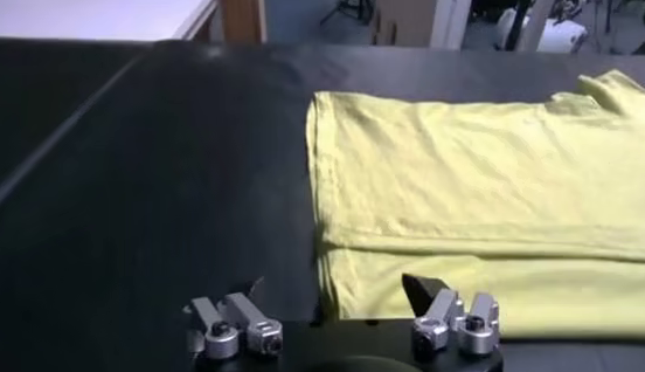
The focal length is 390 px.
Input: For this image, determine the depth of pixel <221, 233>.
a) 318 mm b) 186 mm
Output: a
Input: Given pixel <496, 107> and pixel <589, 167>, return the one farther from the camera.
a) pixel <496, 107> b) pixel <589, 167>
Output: a
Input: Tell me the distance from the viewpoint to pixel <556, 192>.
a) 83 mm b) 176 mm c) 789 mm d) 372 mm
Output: d
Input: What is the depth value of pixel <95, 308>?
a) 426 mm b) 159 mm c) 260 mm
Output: c
